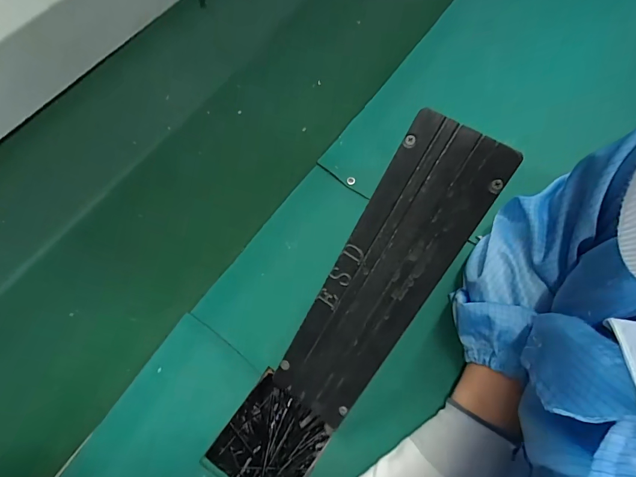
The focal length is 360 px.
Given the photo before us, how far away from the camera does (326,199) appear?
1.383 ft

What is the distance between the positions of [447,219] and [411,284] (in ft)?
0.186

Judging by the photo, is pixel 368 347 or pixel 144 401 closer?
pixel 368 347

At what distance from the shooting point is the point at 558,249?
1.009 ft

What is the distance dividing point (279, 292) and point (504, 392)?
0.748 ft

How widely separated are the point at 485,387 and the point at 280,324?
201 mm

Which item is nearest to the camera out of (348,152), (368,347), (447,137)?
(447,137)

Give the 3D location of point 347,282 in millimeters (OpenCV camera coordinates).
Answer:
(25, 37, 300)

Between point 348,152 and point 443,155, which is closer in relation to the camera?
point 443,155

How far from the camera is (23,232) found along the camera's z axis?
1.530 feet

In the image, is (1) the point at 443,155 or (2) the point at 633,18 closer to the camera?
(1) the point at 443,155

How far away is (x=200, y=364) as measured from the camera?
0.365 meters

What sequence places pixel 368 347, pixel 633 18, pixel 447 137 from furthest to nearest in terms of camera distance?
1. pixel 633 18
2. pixel 368 347
3. pixel 447 137

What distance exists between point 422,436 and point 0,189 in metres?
0.549

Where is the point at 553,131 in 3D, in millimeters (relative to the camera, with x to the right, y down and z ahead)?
(523, -238, 789)

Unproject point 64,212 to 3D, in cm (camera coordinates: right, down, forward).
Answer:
(-34.8, -3.6, 48.9)

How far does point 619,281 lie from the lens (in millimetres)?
227

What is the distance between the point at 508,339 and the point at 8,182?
58.1cm

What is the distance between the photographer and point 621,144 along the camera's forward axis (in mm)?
266

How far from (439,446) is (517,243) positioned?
0.647 feet

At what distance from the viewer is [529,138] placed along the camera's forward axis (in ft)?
2.597

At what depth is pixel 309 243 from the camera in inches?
15.99

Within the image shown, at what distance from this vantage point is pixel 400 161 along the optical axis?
0.265m
